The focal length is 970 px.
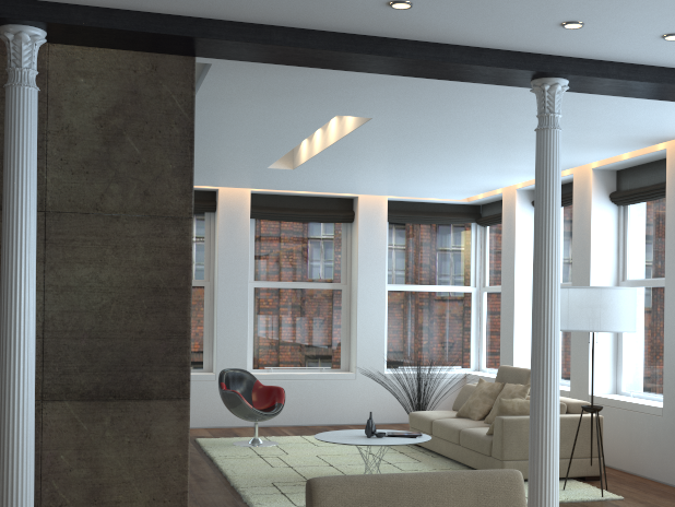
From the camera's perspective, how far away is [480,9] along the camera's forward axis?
15.7ft

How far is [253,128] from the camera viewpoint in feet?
26.7

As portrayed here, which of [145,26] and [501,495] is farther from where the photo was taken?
[145,26]

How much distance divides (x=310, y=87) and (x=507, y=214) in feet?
19.0

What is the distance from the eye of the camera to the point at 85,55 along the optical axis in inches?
211

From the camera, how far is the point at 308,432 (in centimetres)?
1182

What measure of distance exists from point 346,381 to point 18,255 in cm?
803

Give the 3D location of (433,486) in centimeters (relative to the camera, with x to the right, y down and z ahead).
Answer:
(33, 80, 329)

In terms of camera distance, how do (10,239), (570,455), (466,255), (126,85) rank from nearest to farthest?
1. (10,239)
2. (126,85)
3. (570,455)
4. (466,255)

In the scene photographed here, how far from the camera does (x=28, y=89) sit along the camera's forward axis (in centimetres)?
501

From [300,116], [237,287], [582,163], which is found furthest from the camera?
[237,287]

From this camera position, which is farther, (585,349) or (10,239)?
(585,349)

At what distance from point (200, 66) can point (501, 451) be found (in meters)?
4.19

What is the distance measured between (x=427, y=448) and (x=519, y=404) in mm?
1967

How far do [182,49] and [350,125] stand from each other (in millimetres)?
3035

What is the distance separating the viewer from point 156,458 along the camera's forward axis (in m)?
5.34

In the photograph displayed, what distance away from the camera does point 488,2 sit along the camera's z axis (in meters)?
4.70

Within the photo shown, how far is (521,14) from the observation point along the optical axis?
4.86 meters

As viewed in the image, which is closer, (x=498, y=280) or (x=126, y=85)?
(x=126, y=85)

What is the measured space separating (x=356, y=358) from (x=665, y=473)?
16.7 ft

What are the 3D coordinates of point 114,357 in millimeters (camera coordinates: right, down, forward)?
(-1209, 568, 5319)

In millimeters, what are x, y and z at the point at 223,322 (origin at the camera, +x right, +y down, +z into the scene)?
(-1428, 875, 12253)

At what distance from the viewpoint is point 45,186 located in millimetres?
5286
